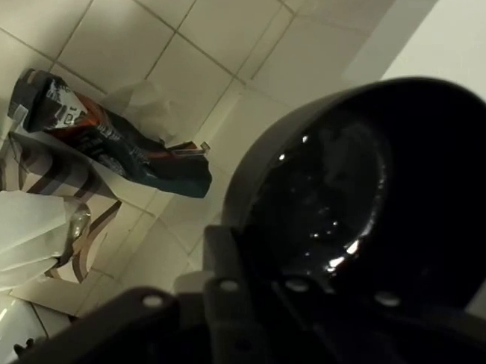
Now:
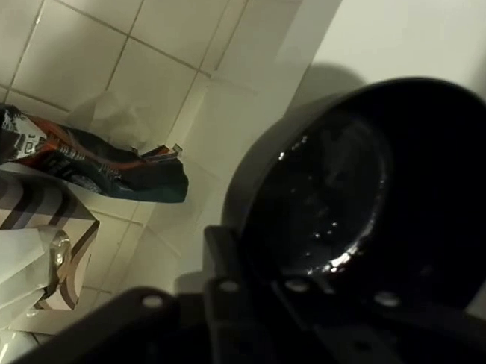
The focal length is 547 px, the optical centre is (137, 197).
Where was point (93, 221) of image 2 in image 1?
[116, 201]
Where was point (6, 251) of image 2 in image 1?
[31, 214]
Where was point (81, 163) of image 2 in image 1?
[113, 143]
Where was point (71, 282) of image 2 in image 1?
[84, 255]
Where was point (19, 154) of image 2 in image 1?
[57, 124]
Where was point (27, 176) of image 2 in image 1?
[57, 149]
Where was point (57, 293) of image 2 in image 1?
[69, 264]
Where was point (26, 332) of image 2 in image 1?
[26, 301]
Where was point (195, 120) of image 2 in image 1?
[223, 124]
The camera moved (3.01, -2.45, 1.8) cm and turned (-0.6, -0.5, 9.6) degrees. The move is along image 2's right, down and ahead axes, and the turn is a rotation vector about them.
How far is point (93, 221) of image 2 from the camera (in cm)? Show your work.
Same point in image 1: (116, 201)
Lens distortion: small
Corrected for the turn = (116, 201) rotated by (0.6, 0.5, -9.6) degrees = (121, 198)
Parallax in x = 121 − 93 = 28 px
Pixels from centre = 121 − 137 = -16 px
Depth = (focal length × move right − pixels from centre × move ahead) / parallax = (547 × 3.01 − (-16) × 1.8) / 28 = (1646.47 − (-28.8)) / 28 = 1675.27 / 28 = 59.8 cm
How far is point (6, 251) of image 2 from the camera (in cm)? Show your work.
Same point in image 1: (31, 214)
Lens distortion: small
Corrected for the turn = (31, 214) rotated by (0.6, 0.5, -9.6) degrees = (40, 225)
Parallax in x = 40 − 6 = 34 px
Pixels from centre = 40 − 137 = -97 px
Depth = (focal length × move right − pixels from centre × move ahead) / parallax = (547 × 3.01 − (-97) × 1.8) / 34 = (1646.47 − (-174.6)) / 34 = 1821.07 / 34 = 53.6 cm
